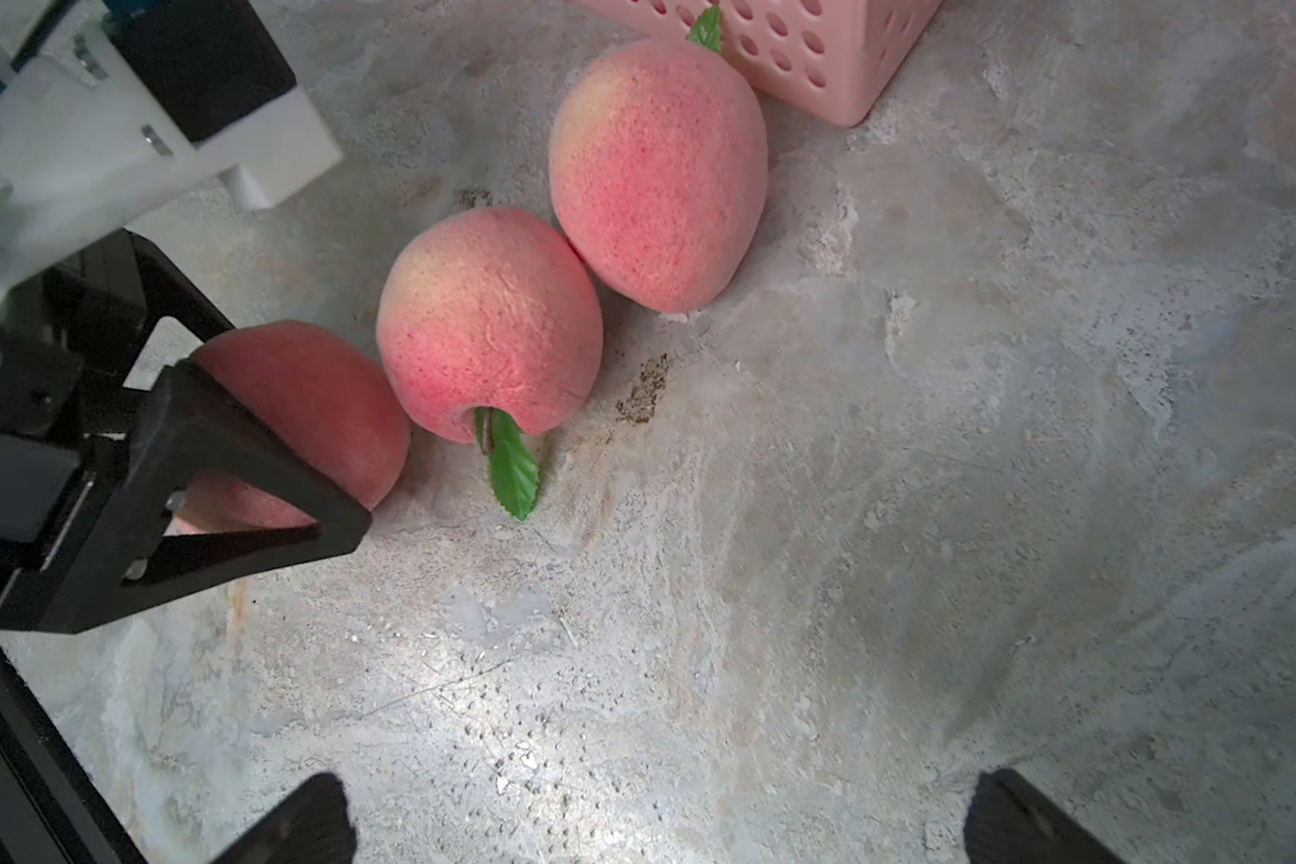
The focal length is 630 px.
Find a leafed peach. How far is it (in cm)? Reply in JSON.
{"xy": [489, 318], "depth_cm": 18.9}
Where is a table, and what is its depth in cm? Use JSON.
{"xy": [1098, 473], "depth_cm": 19.4}
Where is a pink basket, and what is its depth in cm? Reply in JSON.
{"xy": [823, 88], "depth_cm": 22.4}
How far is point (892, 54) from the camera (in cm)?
21.7
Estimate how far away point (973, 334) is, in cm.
21.1
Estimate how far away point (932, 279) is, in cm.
21.7
